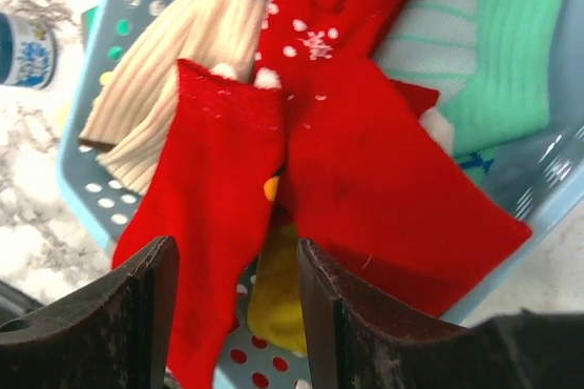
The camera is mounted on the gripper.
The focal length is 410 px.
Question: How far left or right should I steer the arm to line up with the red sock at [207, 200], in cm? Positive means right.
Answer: -1.4

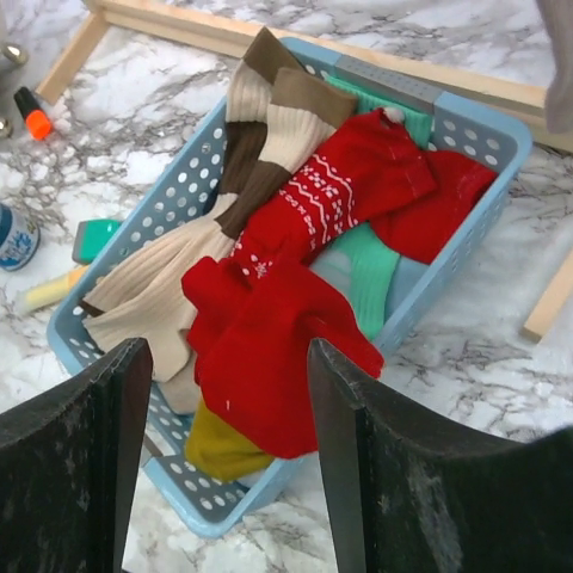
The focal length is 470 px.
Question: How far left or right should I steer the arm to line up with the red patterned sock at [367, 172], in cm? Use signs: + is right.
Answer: 9.1

